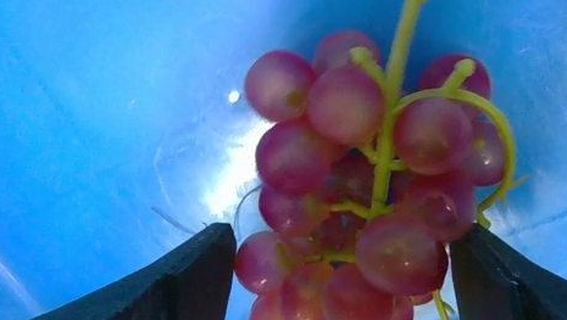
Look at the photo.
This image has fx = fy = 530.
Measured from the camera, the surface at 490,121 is 12 cm away.
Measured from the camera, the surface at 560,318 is 7 cm away.
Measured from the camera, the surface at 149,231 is 19 cm away.
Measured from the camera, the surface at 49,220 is 20 cm away.
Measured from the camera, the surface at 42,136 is 18 cm away.
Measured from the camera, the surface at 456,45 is 14 cm away.
